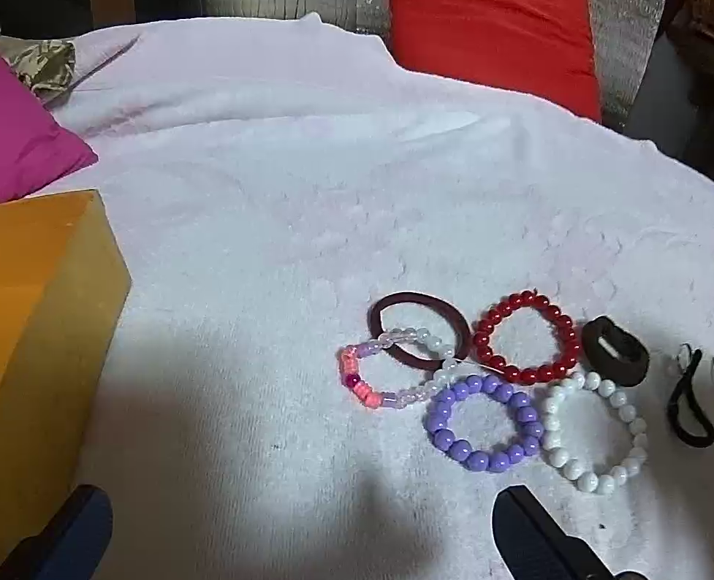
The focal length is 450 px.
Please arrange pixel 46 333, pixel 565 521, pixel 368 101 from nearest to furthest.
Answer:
pixel 46 333, pixel 565 521, pixel 368 101

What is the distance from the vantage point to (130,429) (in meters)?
0.17

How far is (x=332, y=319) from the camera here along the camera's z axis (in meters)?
0.23

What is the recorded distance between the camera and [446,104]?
20.08 inches

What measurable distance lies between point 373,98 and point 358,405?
15.35 inches

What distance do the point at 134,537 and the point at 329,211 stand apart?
0.23 meters

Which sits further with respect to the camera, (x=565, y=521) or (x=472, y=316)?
(x=472, y=316)

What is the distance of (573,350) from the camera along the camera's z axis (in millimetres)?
230

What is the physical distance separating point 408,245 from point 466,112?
0.31 meters

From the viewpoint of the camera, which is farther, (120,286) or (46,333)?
(120,286)

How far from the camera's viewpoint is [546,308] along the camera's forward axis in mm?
254

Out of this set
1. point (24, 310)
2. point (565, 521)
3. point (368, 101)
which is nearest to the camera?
point (565, 521)

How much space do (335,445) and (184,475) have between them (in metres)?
0.06

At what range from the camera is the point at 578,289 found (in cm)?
27.4

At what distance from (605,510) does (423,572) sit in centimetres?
9.4

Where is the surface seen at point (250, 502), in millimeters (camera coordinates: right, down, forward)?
(-40, 81, 155)

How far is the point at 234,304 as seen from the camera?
23.0 cm

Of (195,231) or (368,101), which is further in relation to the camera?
(368,101)

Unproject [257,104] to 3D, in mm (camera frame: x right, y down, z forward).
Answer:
(-100, -204, 448)

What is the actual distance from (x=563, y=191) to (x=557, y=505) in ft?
0.96

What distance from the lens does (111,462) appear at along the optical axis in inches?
6.14

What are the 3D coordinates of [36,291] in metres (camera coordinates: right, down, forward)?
(-0.186, -0.006, 0.215)

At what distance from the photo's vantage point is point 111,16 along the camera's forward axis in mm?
622
